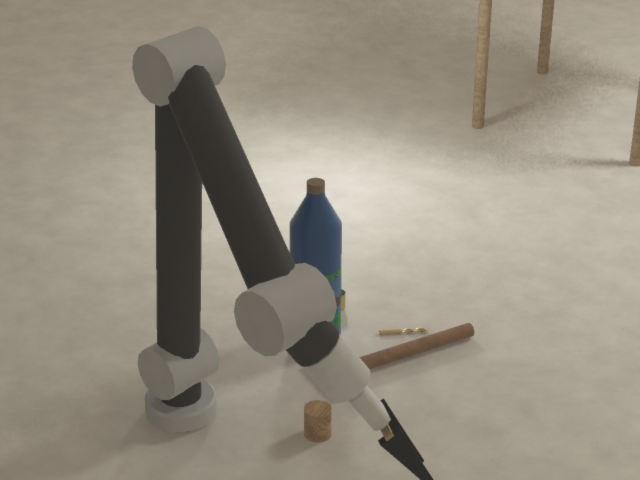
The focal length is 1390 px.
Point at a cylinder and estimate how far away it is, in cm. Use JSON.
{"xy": [317, 421], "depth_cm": 215.4}
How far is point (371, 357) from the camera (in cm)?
233.7
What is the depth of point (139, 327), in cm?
246.1
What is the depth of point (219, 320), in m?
2.482
